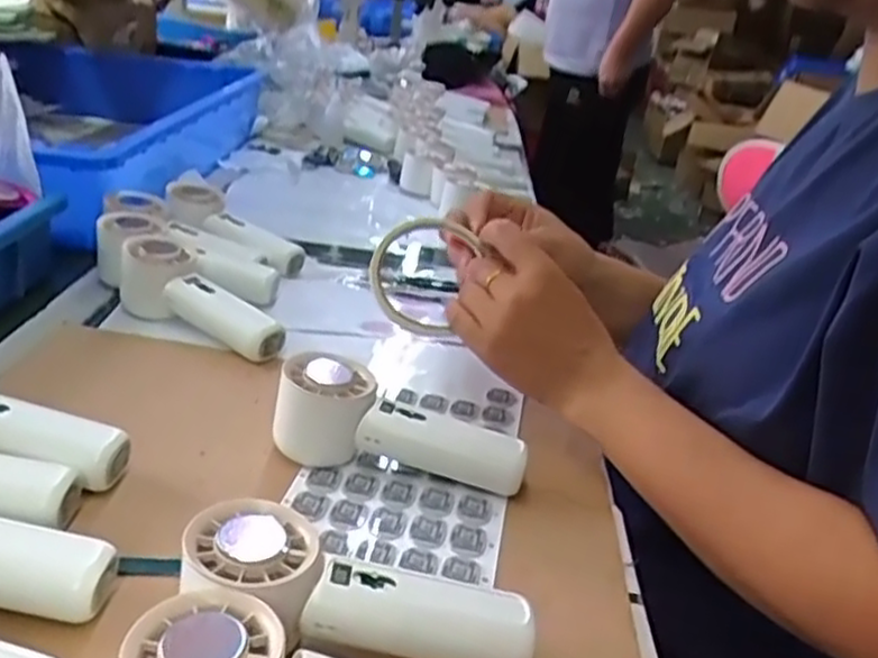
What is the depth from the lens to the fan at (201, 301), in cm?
63.8
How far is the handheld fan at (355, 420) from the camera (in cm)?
50.0
